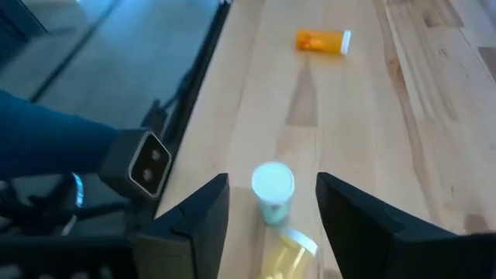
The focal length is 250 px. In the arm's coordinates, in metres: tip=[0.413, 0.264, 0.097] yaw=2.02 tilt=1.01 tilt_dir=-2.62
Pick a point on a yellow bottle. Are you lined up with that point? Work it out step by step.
Yellow bottle: pixel (286, 252)
Spot straight below the gripper: (282, 237)
Error right in the picture ≈ 0.001 m
Error up in the picture ≈ -0.008 m
Picture right, in the arm's axes = (cos(yaw), sin(yaw)) = (cos(2.02), sin(2.02)) = (-0.434, 0.901)
Picture up, in the arm's axes = (-sin(yaw), cos(yaw)) = (-0.901, -0.434)
Move = error right · picture right + error up · picture up = 0.001 · (-0.434, 0.901) + (-0.008) · (-0.901, -0.434) = (0.007, 0.004) m
New position = tip + move = (0.413, 0.264) + (0.007, 0.004) = (0.420, 0.268) m
Length of the move = √(0.007² + 0.004²) = 0.008 m
Lined up (within 0.02 m)? 0.008 < 0.02, so yes
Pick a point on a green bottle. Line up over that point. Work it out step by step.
Green bottle: pixel (273, 190)
Spot straight below the gripper: (282, 237)
Error right in the picture ≈ -0.003 m
Error up in the picture ≈ 0.016 m
Picture right, in the arm's axes = (cos(yaw), sin(yaw)) = (cos(2.02), sin(2.02)) = (-0.434, 0.901)
Picture up, in the arm's axes = (-sin(yaw), cos(yaw)) = (-0.901, -0.434)
Move = error right · picture right + error up · picture up = -0.003 · (-0.434, 0.901) + 0.016 · (-0.901, -0.434) = (-0.013, -0.010) m
New position = tip + move = (0.413, 0.264) + (-0.013, -0.010) = (0.400, 0.254) m
Length of the move = √((-0.013)² + (-0.010)²) = 0.016 m
Lined up to begin with (within 0.02 m)? 0.016 < 0.02, so yes
